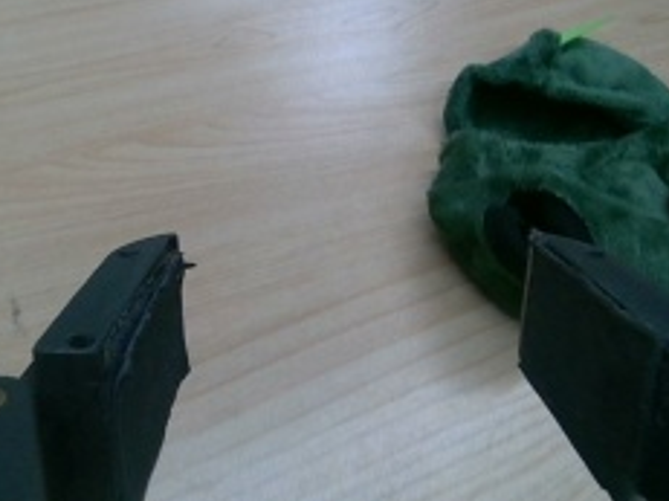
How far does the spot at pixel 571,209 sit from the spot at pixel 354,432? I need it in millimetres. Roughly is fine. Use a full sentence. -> The direct distance between the spot at pixel 354,432 and the spot at pixel 571,209 works out to 100 millimetres.
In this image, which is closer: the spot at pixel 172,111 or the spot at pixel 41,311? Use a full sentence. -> Checking the spot at pixel 172,111 against the spot at pixel 41,311, the one with less depth is the spot at pixel 41,311.
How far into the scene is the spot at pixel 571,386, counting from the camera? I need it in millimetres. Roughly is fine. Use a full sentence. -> The spot at pixel 571,386 appears at a camera distance of 89 millimetres.
